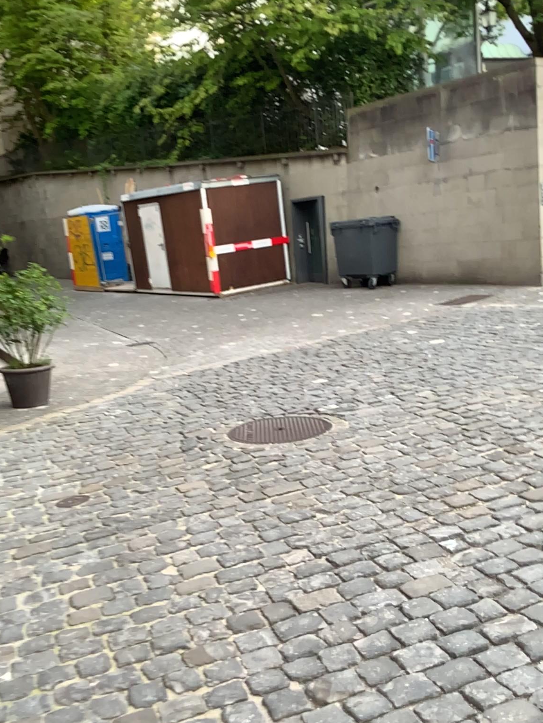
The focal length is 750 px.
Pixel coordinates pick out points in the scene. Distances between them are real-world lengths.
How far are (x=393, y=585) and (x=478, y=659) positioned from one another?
0.55 meters

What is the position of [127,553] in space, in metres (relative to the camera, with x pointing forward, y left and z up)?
(3.35, 0.65, -0.87)

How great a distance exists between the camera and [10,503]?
4.14 metres

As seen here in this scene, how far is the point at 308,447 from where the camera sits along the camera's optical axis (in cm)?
466

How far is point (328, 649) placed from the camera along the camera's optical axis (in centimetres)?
246

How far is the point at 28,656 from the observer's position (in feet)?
8.44

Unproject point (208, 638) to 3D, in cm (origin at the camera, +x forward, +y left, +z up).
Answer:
(259, 22, -97)

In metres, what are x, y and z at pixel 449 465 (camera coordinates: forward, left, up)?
(4.07, -0.97, -0.57)

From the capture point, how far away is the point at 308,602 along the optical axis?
2762 millimetres

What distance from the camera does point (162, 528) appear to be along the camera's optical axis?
3593 millimetres

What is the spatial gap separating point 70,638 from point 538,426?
3067 millimetres

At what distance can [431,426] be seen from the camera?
15.7 ft

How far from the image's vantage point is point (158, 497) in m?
4.04

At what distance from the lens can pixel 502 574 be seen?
2.82 meters
